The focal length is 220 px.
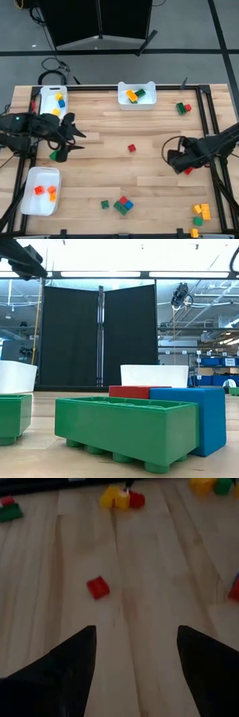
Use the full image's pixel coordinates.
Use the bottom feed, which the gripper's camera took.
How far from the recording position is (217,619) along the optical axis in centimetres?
35.4

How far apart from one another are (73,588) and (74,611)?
51mm

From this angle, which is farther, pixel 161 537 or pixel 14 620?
pixel 161 537

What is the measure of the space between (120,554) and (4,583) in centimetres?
24.3

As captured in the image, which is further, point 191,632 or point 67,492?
point 67,492

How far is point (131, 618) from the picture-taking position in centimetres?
36.6

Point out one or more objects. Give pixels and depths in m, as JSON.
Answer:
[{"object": "small red brick", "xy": [98, 587], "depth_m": 0.383}]

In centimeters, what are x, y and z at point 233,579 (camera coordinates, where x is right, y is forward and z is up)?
(21.3, 39.8, 3.4)

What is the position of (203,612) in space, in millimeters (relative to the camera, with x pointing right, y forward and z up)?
(142, 363, -25)

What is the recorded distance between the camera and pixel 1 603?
40.2cm

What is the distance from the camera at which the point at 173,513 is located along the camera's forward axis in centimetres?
52.2

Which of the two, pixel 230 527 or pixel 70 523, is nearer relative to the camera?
pixel 230 527

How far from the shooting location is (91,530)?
503 millimetres

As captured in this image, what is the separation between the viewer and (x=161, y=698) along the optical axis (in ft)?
0.959

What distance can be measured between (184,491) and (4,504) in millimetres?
467

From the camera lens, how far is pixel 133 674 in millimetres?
313

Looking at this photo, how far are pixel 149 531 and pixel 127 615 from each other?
225 millimetres

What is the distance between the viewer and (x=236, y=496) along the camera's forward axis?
0.544m
